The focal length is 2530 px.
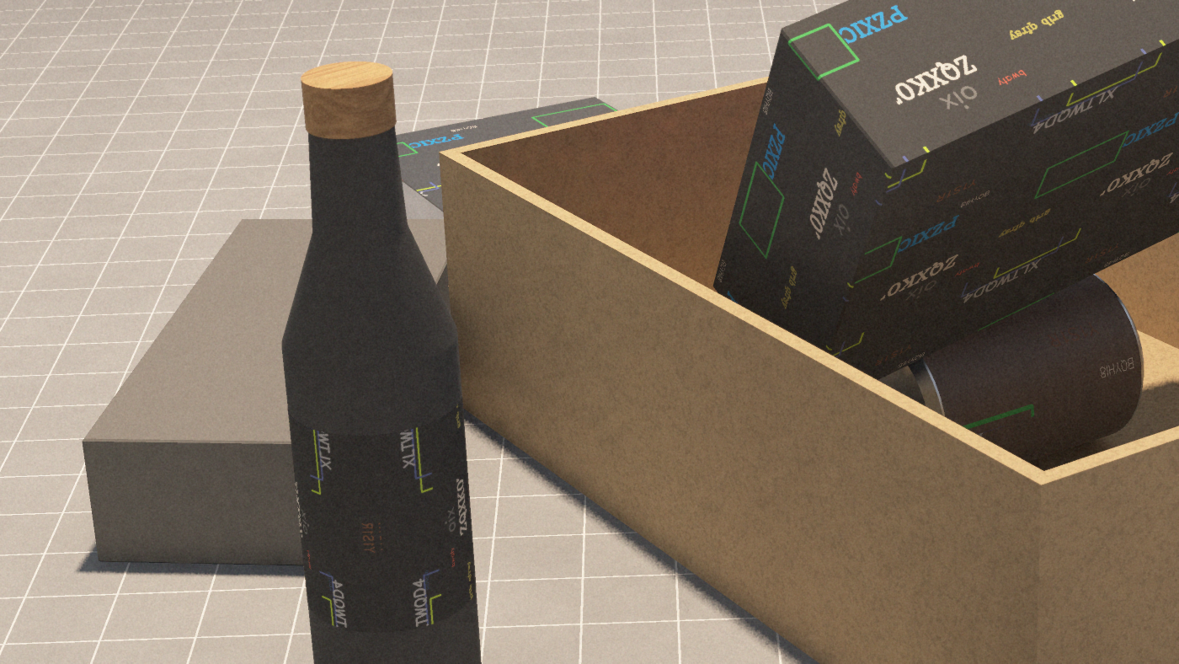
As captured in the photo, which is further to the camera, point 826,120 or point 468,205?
point 468,205

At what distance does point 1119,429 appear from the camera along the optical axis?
41.56 inches

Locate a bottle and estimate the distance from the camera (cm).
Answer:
[375,401], 84.1 cm

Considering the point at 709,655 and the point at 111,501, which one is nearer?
the point at 709,655

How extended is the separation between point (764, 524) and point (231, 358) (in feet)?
0.85

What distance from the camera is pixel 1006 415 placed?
1.00 metres

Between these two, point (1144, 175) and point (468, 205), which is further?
point (468, 205)

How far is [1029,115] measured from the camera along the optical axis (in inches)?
34.34

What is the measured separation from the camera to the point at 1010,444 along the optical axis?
101.3cm

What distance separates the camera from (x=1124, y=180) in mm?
966

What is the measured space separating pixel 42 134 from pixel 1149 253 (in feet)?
2.32

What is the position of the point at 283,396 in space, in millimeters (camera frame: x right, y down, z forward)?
(-124, 26, 1027)

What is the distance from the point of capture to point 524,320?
3.493 ft

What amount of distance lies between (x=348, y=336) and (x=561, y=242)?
0.20 m

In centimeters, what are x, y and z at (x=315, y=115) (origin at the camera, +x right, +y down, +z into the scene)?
(-8.9, -7.0, 82.2)

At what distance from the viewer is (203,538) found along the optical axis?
1.01 meters

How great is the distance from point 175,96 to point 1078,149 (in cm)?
81.3

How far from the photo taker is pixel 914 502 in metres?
0.84
